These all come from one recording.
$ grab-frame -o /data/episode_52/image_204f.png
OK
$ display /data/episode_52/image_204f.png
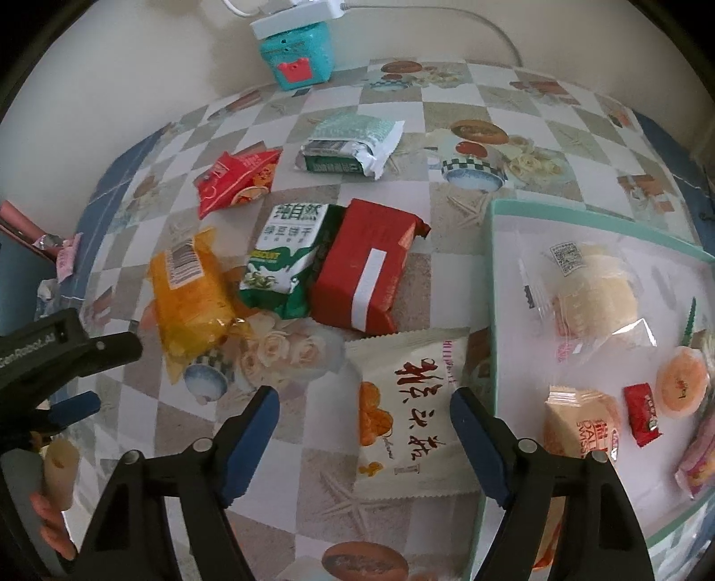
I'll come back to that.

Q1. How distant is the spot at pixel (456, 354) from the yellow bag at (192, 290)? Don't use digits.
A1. fifteen centimetres

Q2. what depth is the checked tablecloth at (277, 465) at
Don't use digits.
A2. fourteen centimetres

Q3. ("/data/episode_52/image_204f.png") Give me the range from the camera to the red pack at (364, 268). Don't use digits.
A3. fourteen centimetres

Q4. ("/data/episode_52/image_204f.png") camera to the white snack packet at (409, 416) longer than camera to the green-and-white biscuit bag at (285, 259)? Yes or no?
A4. no

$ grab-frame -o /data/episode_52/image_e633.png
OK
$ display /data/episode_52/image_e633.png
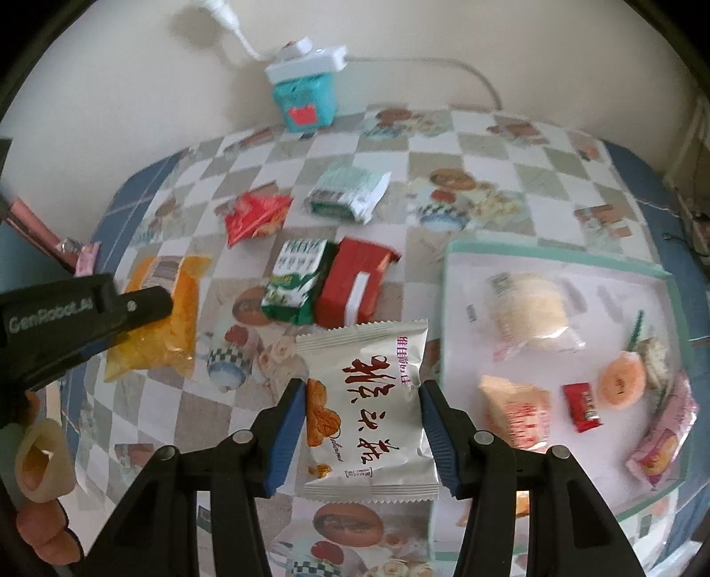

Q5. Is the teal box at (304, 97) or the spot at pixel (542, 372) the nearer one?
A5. the spot at pixel (542, 372)

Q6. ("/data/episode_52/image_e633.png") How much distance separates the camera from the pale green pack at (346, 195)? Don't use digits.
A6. twenty-four centimetres

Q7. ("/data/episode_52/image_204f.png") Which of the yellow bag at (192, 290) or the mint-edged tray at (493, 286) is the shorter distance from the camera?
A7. the mint-edged tray

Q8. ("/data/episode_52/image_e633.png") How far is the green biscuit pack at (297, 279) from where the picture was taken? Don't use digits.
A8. twenty-one centimetres

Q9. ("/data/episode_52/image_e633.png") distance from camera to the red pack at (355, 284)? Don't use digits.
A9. twenty centimetres

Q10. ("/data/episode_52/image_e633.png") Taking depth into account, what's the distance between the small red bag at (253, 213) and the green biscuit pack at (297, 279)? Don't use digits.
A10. nine centimetres

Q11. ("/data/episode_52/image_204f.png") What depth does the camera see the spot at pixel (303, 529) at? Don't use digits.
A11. thirteen centimetres

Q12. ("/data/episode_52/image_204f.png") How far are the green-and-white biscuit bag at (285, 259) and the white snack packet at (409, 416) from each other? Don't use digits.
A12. eleven centimetres

